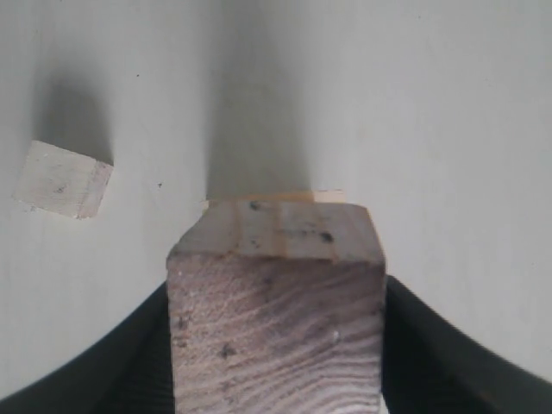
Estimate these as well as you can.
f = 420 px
how much behind the small cube at (65, 180) is the point at (244, 39)
No need to be exact. Use a full sentence.
Answer:
From the camera, the point at (244, 39) is more distant than the small cube at (65, 180) by 6 centimetres.
Compare the point at (393, 148) with the point at (199, 340): which one is closer to the camera? Use a full sentence.
Answer:
Weighing the point at (393, 148) against the point at (199, 340) for camera distance, the nearer is the point at (199, 340).
Give me the depth of the point at (550, 274). No need to be exact. Use a full sentence.
Answer:
The distance between the lens and the point at (550, 274) is 35 centimetres.
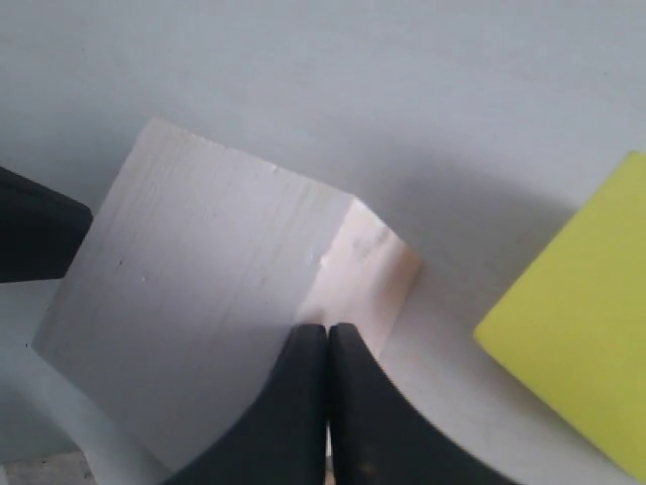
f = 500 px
how much behind the yellow cube at (580, 313) is the point at (384, 44)
No need to be exact. Use a full sentence.
Answer:
From the camera, the point at (384, 44) is more distant than the yellow cube at (580, 313) by 11 centimetres.
Compare the large pale wooden cube at (208, 303) with the point at (511, 241): which one is closer to the camera? Use a full sentence.
Answer:
Weighing the large pale wooden cube at (208, 303) against the point at (511, 241) for camera distance, the nearer is the large pale wooden cube at (208, 303).
Give me the depth of the point at (459, 344). No need to be exact. Use a full sentence.
Answer:
The distance between the lens and the point at (459, 344) is 18 centimetres.
